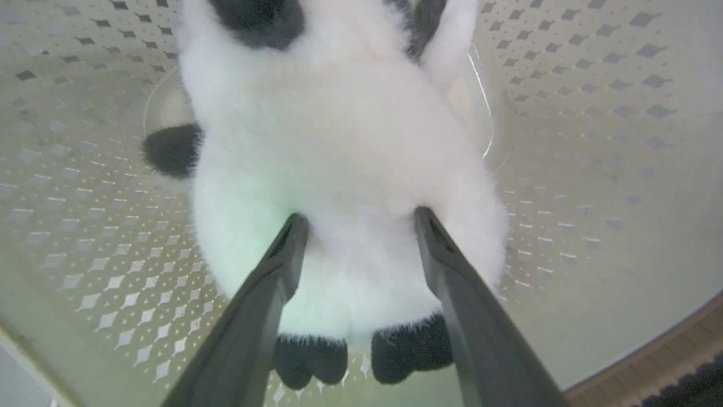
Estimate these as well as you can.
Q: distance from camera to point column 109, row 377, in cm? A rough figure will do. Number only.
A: 12
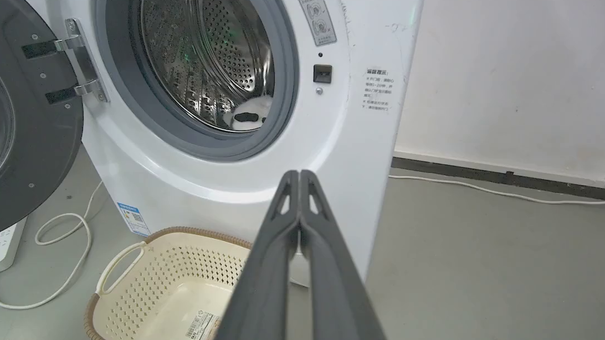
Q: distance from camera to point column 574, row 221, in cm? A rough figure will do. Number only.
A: 78
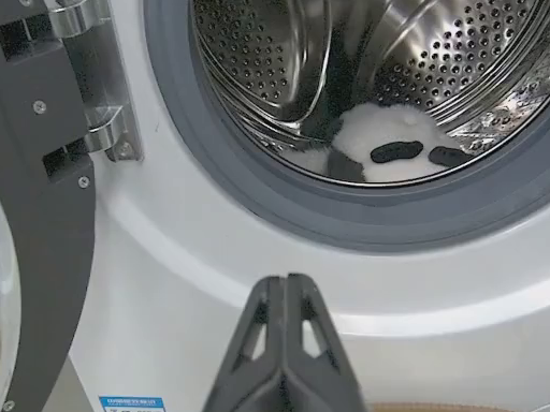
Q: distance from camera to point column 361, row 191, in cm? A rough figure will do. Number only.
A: 50
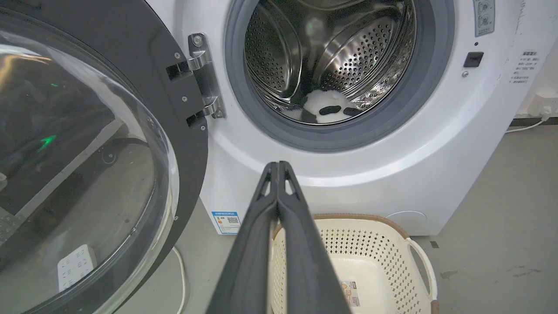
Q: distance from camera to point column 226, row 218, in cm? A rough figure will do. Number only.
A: 60
